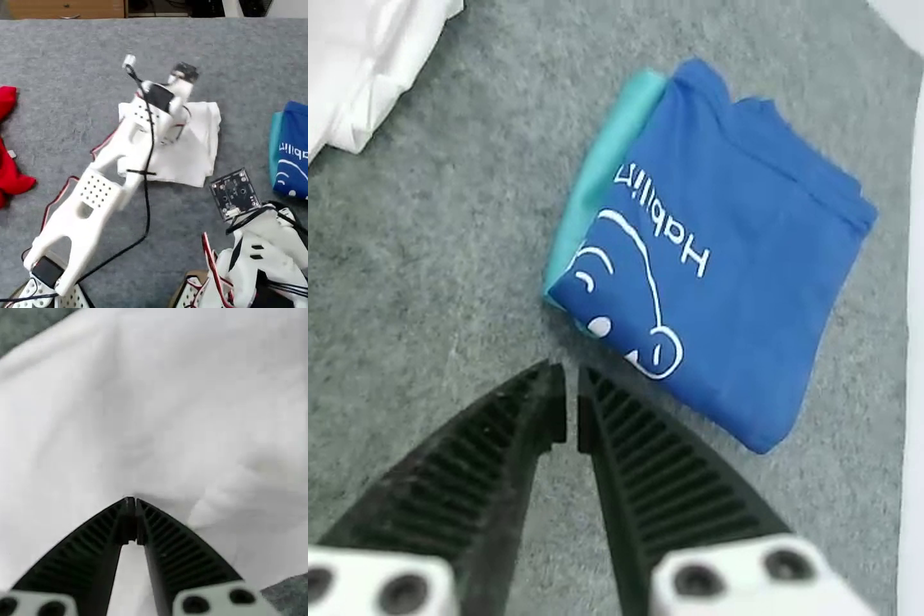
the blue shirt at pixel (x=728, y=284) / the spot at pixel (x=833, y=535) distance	22.7 centimeters
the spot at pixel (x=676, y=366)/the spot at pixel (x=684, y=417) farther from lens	The spot at pixel (x=684, y=417)
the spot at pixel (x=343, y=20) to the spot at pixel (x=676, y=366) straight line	21.4 centimeters
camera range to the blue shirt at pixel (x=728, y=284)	32.9 centimeters
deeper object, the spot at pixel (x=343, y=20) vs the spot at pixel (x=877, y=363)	The spot at pixel (x=877, y=363)
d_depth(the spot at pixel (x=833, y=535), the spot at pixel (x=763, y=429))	10.4 centimeters
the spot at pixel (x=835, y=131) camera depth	49.3 centimeters
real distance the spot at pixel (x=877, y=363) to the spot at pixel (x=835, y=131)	19.8 centimeters
